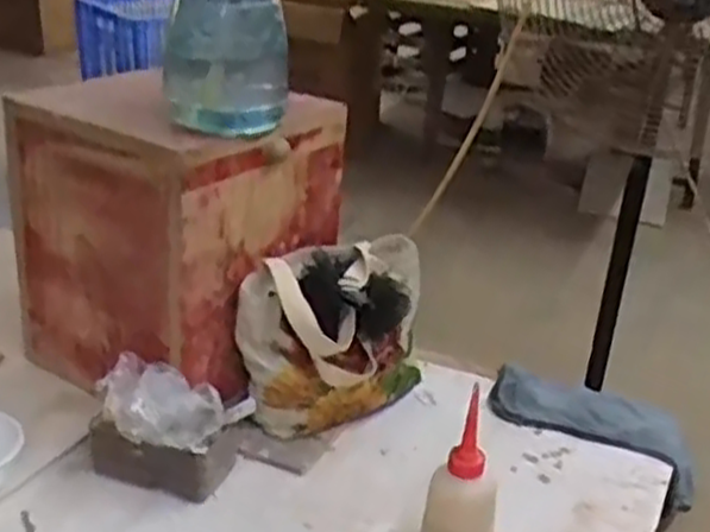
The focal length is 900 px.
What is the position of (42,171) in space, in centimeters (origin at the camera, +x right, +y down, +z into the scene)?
(-31.4, -9.5, 90.5)

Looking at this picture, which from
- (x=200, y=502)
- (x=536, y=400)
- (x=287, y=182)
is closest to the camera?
(x=200, y=502)

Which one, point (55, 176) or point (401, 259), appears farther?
point (401, 259)

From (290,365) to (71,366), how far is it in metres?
0.261

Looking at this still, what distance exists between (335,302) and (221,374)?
0.140 meters

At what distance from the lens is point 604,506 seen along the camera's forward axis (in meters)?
0.865

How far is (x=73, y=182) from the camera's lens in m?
0.885

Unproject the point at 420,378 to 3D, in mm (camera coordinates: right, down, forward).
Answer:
(75, 129, 1036)

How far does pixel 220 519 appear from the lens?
82.3cm

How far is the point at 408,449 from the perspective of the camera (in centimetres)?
92.7

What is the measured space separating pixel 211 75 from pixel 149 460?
0.357 m

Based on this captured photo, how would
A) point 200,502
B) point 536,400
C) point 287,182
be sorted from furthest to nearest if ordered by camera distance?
point 536,400, point 287,182, point 200,502

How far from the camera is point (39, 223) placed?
3.045ft

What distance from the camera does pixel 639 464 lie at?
92.3cm

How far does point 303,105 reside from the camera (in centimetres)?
94.1

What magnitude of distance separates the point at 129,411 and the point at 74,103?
1.919 feet

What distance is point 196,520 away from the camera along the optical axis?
82.1cm

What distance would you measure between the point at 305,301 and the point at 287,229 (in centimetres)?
11.4

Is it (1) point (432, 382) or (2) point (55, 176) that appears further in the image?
(1) point (432, 382)

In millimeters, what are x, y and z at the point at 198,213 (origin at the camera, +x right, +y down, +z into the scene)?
(-141, -48, 812)

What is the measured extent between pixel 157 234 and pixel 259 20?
0.707 ft

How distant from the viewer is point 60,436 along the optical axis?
884mm
